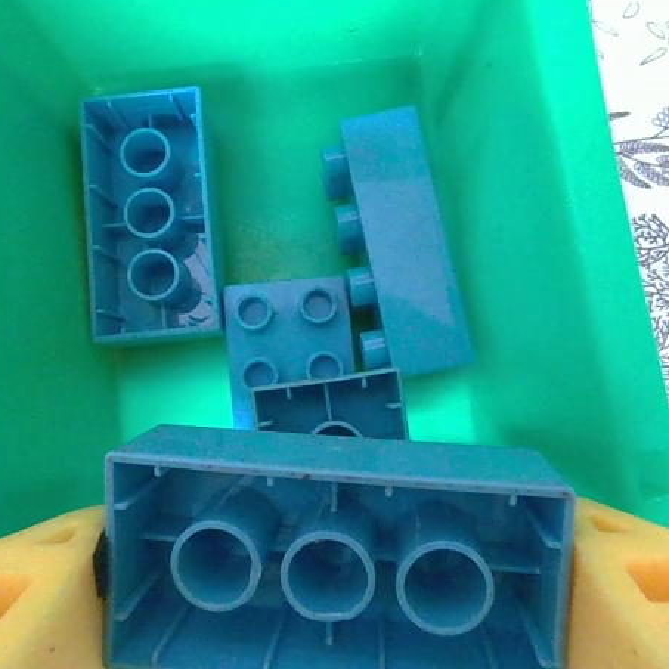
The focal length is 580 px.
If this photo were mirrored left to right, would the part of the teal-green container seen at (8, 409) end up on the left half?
no
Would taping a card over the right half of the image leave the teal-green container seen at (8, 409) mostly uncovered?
yes
